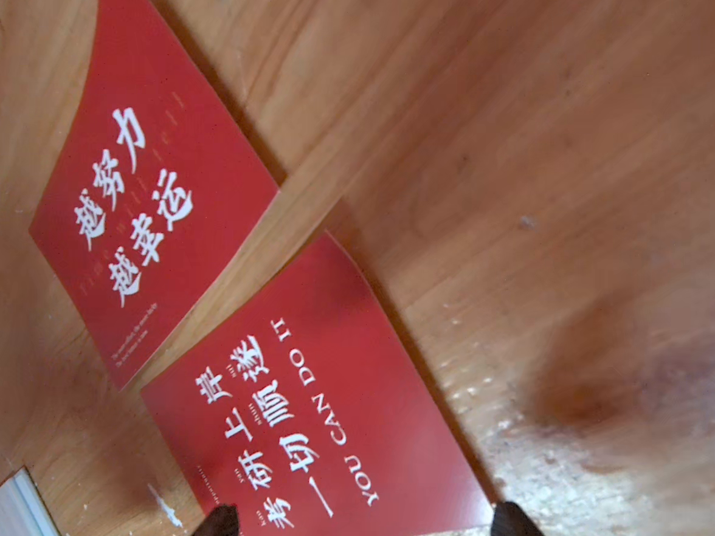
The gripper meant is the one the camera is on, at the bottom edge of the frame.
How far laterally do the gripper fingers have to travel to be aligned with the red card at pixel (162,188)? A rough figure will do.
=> To be in line with the red card at pixel (162,188), the fingertips should slide 8 centimeters left.
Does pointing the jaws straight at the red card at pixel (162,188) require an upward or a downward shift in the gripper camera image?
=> For the jaws to point directly at the red card at pixel (162,188), the camera frame direction is up.
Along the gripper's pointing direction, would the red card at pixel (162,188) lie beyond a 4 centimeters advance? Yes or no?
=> yes
